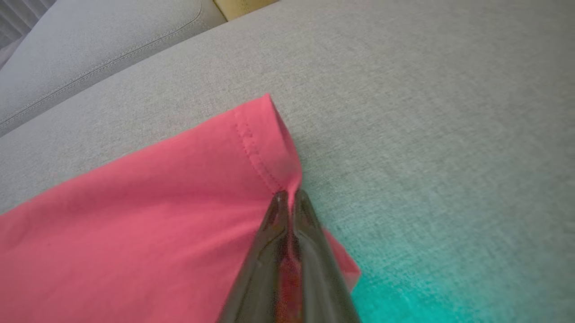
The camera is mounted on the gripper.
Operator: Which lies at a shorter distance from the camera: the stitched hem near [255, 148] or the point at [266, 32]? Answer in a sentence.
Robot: Looking at the stitched hem near [255, 148] and the point at [266, 32], what sits nearer the lens is the stitched hem near [255, 148].
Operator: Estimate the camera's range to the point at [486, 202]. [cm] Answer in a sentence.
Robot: The z-distance from the camera to the point at [486, 202] is 9.1cm.
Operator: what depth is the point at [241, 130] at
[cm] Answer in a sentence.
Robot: Along the camera's viewing axis, the point at [241, 130] is 10.3cm out.
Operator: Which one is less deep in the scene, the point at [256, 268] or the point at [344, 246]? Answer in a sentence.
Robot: Between the point at [256, 268] and the point at [344, 246], the lens is nearest to the point at [256, 268].
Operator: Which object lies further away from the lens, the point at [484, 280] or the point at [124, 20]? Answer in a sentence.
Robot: In terms of distance to the camera, between the point at [484, 280] and the point at [124, 20] the larger belongs to the point at [124, 20].
